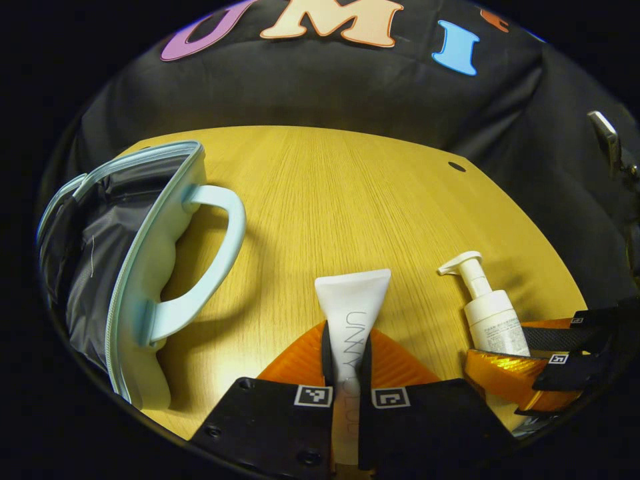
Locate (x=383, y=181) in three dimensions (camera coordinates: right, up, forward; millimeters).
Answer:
(98, 106, 314)

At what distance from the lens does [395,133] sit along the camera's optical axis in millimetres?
526

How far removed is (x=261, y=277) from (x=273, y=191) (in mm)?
142

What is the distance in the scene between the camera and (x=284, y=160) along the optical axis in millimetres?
337

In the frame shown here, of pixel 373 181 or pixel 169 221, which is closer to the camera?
pixel 169 221

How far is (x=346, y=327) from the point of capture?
0.394ft

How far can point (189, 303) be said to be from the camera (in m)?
0.10

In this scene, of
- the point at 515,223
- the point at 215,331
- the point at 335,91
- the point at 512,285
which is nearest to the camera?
the point at 215,331

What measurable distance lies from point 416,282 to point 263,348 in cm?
14.7

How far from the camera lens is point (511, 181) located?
48.0cm

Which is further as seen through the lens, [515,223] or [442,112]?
[442,112]

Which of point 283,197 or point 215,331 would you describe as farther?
point 283,197

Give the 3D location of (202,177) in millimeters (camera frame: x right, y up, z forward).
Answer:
(-129, 75, 196)

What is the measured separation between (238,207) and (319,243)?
0.09 m

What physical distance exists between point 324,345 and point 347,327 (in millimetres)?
21

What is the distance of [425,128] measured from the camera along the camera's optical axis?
19.79 inches

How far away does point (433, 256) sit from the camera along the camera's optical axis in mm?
207

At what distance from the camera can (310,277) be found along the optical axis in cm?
17.6

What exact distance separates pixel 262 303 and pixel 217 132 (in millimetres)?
533

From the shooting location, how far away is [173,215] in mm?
143

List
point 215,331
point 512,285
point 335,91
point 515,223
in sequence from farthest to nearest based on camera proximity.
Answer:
point 335,91 > point 515,223 > point 512,285 > point 215,331

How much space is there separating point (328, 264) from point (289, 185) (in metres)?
0.15

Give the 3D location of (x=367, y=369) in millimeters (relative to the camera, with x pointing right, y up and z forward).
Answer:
(20, -71, 83)
